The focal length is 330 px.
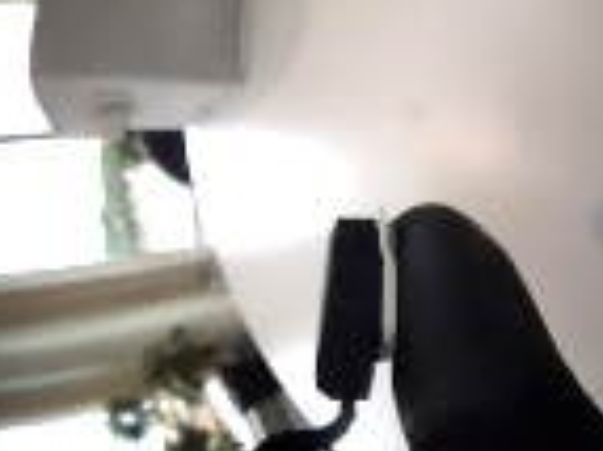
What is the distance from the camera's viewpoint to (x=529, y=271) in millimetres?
70

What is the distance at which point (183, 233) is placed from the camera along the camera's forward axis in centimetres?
255.0

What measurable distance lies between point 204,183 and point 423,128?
0.901 ft

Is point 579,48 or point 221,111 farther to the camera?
point 221,111

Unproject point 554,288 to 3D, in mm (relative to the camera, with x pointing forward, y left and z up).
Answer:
(64, -59, -19)

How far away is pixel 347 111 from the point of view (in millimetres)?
119

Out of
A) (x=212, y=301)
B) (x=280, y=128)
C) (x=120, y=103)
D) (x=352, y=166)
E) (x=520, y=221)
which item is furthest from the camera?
(x=212, y=301)

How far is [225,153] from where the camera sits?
259mm

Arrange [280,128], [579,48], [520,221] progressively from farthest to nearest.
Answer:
[280,128]
[520,221]
[579,48]

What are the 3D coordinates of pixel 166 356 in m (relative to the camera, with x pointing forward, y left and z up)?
(2.069, 0.876, -0.862)

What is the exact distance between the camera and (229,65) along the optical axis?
204mm

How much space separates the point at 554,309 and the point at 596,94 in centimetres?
5.2

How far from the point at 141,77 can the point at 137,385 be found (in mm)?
2313

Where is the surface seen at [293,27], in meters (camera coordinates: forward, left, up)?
(0.147, 0.008, 0.099)

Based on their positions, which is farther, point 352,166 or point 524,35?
point 352,166

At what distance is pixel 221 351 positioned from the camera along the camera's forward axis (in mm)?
2268

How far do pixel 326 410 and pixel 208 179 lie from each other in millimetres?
224

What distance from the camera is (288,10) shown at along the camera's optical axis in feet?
0.490

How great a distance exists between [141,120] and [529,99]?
0.316 meters

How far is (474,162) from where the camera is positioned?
0.077 meters

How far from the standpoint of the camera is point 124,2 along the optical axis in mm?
165
